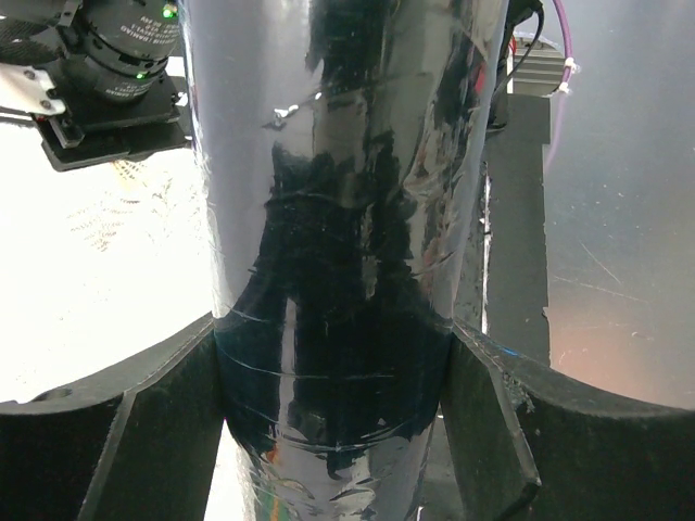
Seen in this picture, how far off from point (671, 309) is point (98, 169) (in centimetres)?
57.8

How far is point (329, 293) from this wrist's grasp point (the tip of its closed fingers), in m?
0.063

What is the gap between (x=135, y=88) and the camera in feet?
0.892

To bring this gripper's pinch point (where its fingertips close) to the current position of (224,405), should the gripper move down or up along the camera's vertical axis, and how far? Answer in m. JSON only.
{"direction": "down", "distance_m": 0.023}

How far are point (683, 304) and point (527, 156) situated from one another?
0.194 m

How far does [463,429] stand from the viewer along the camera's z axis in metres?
0.112

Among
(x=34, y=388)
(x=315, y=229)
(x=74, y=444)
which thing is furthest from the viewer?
(x=34, y=388)

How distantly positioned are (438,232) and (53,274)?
441 mm

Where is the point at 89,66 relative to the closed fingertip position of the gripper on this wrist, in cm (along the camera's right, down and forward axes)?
(-14.8, -13.7, 10.3)

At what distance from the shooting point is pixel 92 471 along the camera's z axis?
6.2cm

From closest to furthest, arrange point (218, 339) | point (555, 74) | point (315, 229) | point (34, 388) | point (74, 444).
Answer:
point (74, 444) < point (315, 229) < point (218, 339) < point (34, 388) < point (555, 74)

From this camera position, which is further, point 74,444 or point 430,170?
point 430,170

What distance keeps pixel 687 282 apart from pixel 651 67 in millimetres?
261

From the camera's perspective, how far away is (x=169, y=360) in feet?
0.309

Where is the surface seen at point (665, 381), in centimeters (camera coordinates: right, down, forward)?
(26.7, 9.6, 34.5)

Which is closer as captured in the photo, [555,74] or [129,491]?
[129,491]

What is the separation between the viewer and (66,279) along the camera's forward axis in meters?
0.410

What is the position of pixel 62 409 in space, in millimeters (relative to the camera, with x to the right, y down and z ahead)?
(-39, 20, 59)

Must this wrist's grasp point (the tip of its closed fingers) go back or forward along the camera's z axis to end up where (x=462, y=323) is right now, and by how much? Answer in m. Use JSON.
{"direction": "back", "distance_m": 0.025}

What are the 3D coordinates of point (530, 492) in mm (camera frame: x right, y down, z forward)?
(34, 40, 74)

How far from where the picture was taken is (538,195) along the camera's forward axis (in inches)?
16.45

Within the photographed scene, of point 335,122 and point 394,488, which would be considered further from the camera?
point 394,488

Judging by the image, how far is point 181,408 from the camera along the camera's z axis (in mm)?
96

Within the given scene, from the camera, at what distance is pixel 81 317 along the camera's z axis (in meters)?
0.393

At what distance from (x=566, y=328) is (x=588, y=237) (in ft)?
0.313

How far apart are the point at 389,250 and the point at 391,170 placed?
16 millimetres

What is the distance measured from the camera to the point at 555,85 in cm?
47.2
